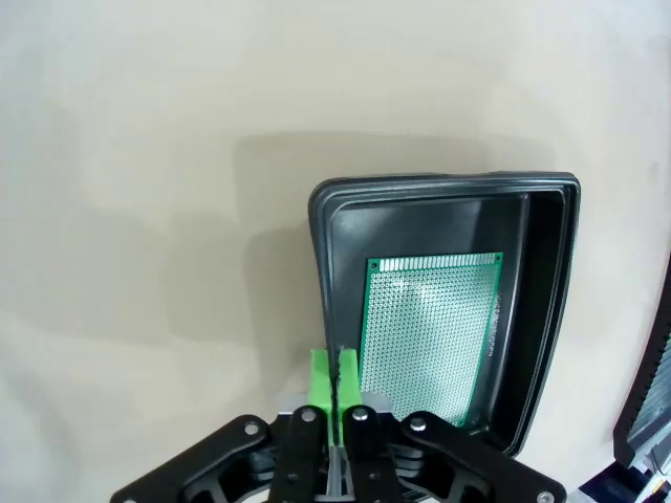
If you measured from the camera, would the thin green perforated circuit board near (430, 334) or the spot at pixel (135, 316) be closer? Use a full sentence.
Between the thin green perforated circuit board near (430, 334) and the spot at pixel (135, 316), the one that comes first in depth is the spot at pixel (135, 316).

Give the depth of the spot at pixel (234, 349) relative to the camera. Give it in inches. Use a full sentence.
The distance from the camera to the spot at pixel (234, 349) is 6.6 inches.

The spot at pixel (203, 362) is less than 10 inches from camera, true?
yes

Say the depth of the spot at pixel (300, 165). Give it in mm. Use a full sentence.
In camera coordinates, the spot at pixel (300, 165) has a depth of 152 millimetres.

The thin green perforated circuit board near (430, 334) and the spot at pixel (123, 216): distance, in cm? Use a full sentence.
Measured point to point, the thin green perforated circuit board near (430, 334) and the spot at pixel (123, 216) are 14.8 centimetres apart.

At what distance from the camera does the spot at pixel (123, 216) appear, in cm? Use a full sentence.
The distance between the lens and the spot at pixel (123, 216) is 13.7 centimetres.

